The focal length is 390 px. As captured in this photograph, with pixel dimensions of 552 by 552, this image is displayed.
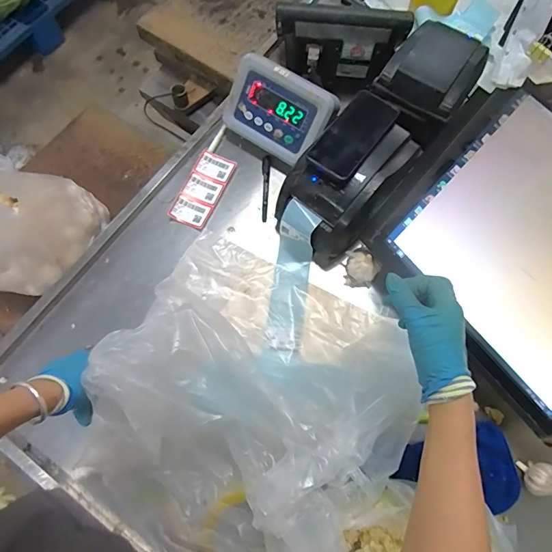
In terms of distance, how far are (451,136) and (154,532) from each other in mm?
660

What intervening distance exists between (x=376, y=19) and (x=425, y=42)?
0.319 feet

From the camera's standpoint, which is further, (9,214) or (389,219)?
(9,214)

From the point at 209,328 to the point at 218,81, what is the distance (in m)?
0.915

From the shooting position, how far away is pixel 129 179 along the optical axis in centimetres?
102.4

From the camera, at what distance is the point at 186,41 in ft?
3.723

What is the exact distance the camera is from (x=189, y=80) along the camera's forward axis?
1199mm

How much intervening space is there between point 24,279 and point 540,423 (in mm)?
976

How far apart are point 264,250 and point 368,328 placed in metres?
0.230

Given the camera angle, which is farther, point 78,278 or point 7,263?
point 7,263

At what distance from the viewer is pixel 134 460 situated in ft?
1.809

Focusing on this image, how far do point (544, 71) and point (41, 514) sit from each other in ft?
2.437

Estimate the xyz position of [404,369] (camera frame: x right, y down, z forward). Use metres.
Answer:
(0.182, 0.132, 0.549)

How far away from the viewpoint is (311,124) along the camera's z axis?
2.264 feet

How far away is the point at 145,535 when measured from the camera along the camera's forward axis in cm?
54.4

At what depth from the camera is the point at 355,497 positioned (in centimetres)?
47.4

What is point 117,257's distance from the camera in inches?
27.56

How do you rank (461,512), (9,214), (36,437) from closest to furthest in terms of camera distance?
(461,512) → (36,437) → (9,214)

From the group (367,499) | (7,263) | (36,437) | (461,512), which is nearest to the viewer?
(461,512)

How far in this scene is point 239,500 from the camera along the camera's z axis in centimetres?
53.5

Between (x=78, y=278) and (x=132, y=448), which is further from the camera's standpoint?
(x=78, y=278)

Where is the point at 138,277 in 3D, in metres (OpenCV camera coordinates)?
(-0.246, 0.003, 0.691)

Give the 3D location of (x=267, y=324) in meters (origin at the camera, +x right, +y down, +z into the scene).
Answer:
(-0.015, 0.083, 0.660)
